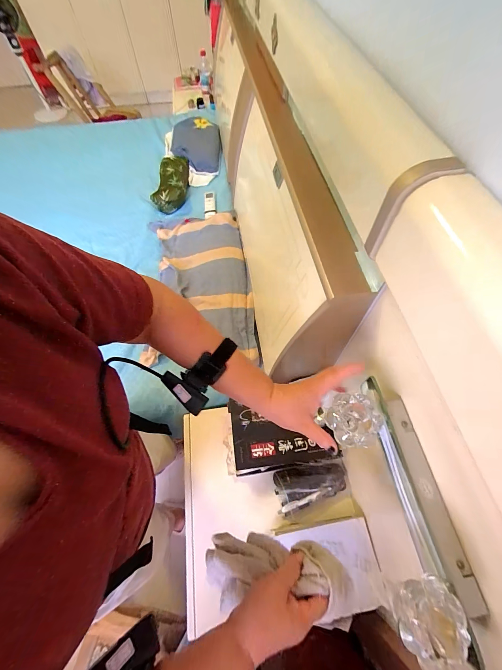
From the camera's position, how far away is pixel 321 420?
0.361 meters

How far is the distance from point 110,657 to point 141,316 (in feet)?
1.106

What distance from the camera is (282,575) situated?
0.333m

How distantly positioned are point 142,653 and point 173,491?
3.358 feet

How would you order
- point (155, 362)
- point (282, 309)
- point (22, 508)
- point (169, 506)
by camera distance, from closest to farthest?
point (22, 508) → point (282, 309) → point (155, 362) → point (169, 506)

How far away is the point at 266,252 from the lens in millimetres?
963

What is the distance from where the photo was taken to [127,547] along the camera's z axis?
0.322 metres

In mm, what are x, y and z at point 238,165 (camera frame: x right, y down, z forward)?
(-57, -780, 1252)

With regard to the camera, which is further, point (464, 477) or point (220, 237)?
point (220, 237)

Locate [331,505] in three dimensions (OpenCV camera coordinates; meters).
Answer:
(0.201, 0.425, 0.677)

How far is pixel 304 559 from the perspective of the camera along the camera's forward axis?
1.140ft

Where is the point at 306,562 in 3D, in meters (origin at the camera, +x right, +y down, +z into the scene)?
(0.070, 0.288, 0.344)

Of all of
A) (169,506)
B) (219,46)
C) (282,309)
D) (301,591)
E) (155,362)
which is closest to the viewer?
(301,591)

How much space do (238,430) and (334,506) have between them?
30.0 centimetres

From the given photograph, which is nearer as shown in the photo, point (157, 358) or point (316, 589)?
point (316, 589)

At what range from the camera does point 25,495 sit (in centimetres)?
19.0

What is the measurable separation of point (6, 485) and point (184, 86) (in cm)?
244.8

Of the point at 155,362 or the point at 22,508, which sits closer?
the point at 22,508

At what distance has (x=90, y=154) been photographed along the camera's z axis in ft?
5.235

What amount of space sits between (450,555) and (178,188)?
1.368 m

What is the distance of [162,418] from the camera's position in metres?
0.830

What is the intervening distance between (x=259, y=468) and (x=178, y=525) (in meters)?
0.625

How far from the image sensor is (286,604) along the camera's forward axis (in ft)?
1.005
